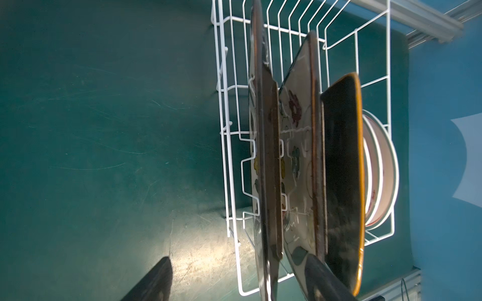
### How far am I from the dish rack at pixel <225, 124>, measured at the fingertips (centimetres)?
25.3

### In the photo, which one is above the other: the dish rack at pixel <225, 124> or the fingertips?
the dish rack at pixel <225, 124>

